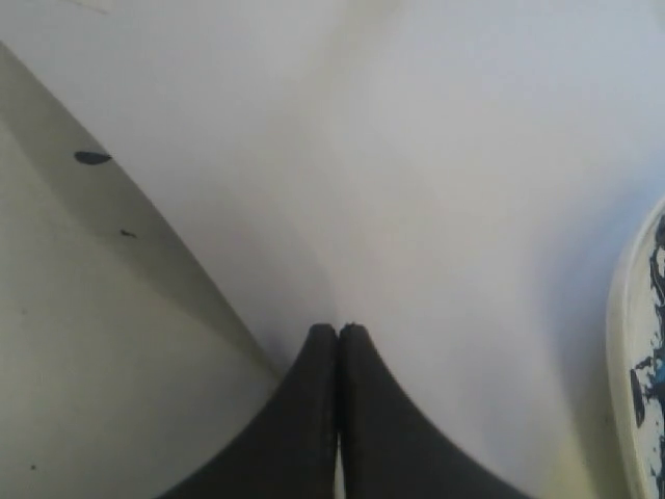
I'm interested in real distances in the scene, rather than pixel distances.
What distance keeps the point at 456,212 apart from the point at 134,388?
11.1 centimetres

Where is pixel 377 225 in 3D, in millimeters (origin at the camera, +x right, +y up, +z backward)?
(14, 0, -151)

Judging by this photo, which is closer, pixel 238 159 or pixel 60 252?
pixel 60 252

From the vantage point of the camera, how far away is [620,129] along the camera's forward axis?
0.242 meters

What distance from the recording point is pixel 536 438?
16.0cm

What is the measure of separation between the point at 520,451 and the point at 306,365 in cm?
9.5

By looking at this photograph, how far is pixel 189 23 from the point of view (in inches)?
5.41

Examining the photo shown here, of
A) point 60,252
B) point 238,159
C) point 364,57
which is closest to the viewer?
point 60,252

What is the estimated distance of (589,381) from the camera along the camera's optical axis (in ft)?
0.593

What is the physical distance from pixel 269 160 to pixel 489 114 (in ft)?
0.320

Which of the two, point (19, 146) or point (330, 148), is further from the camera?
point (330, 148)

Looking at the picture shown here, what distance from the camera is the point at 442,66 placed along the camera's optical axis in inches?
7.35

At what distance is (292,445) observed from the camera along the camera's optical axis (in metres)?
0.071

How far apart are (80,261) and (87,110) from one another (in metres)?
0.035

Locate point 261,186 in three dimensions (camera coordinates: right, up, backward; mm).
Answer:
(-18, 10, -134)

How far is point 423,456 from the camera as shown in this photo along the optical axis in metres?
0.068

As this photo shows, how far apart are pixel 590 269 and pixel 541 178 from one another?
0.040m

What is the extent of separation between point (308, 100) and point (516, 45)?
0.114 meters

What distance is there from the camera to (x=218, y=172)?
0.424 ft

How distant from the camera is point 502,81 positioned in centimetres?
20.3

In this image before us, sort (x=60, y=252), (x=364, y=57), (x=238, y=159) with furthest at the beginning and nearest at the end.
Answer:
(x=364, y=57)
(x=238, y=159)
(x=60, y=252)

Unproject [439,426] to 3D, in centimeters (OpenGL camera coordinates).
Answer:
(3.0, -5.5, -14.2)

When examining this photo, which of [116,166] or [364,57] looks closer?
[116,166]
